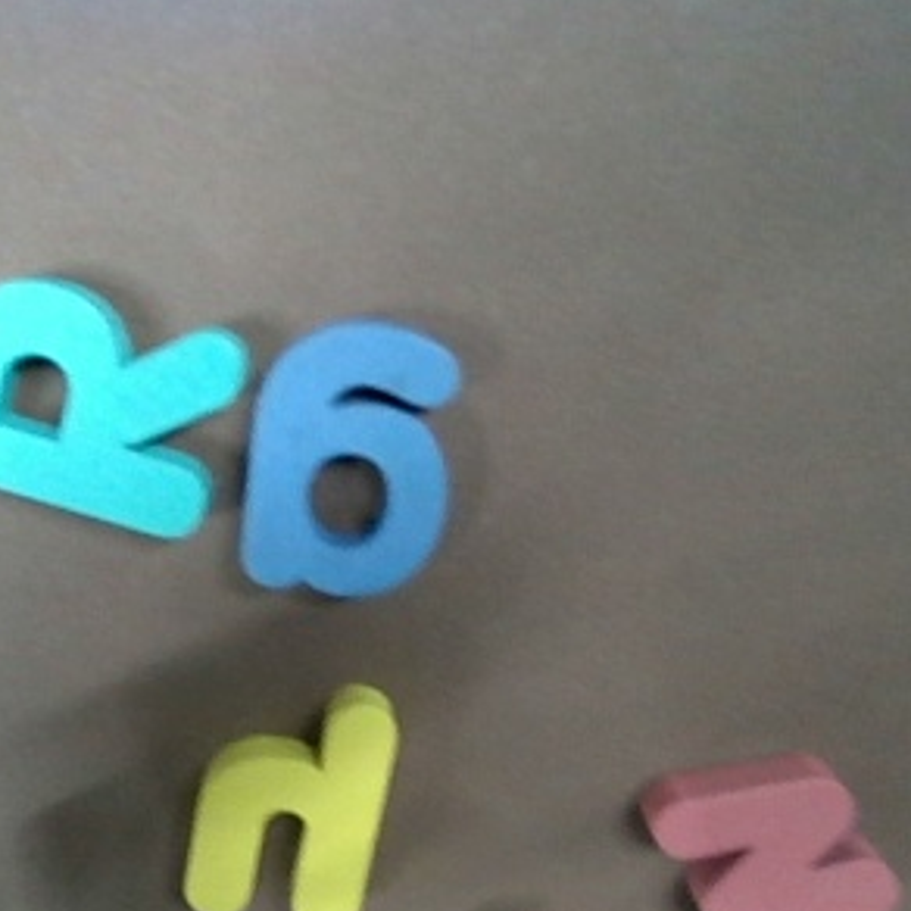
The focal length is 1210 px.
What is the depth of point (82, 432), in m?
0.14
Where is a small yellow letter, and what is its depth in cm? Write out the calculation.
Position in the image: (297, 803)
Endpoints: (201, 785), (382, 821)
Span in the image = √((382 - 201)² + (821 - 785)²) = 185 px
True span ≈ 2.4 cm
Depth = focal length × true span / span in the image = 1210 × 2.4 / 185 = 15.7 cm
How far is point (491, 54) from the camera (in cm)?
13.6
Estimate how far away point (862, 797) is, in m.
0.16
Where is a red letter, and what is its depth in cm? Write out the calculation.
Position in the image: (772, 872)
Endpoints: (700, 909), (855, 810)
Span in the image = √((855 - 700)² + (909 - 810)²) = 184 px
True span ≈ 2.4 cm
Depth = focal length × true span / span in the image = 1210 × 2.4 / 184 = 15.8 cm
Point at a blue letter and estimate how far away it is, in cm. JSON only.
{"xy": [350, 453], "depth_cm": 14.3}
